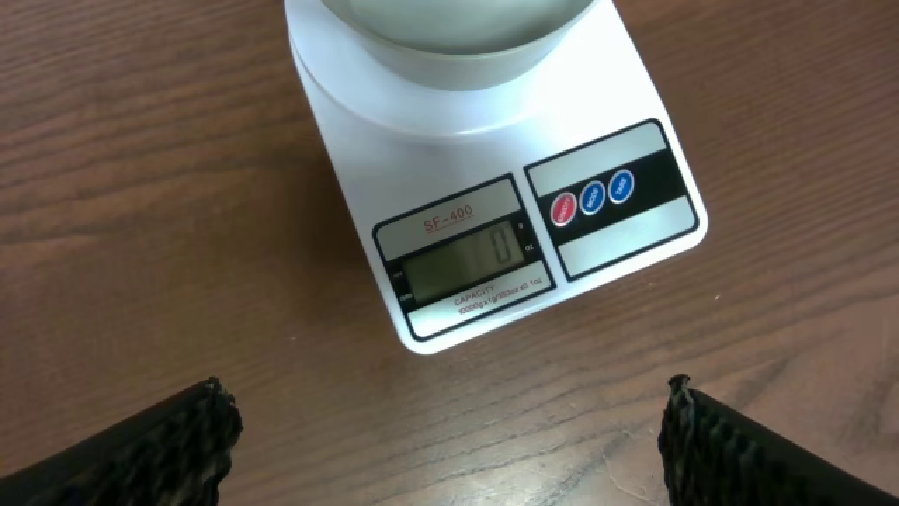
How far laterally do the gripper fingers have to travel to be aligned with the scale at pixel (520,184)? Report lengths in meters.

right 0.031 meters

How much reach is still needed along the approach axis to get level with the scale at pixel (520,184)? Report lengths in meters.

approximately 0.127 meters

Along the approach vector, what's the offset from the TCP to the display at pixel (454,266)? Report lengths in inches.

approximately 4.2 inches

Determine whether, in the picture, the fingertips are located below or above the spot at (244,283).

below

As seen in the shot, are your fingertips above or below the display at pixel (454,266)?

below

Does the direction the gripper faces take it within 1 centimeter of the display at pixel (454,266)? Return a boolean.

false

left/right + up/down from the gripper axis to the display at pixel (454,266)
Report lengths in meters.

right 0.001 meters; down 0.021 meters

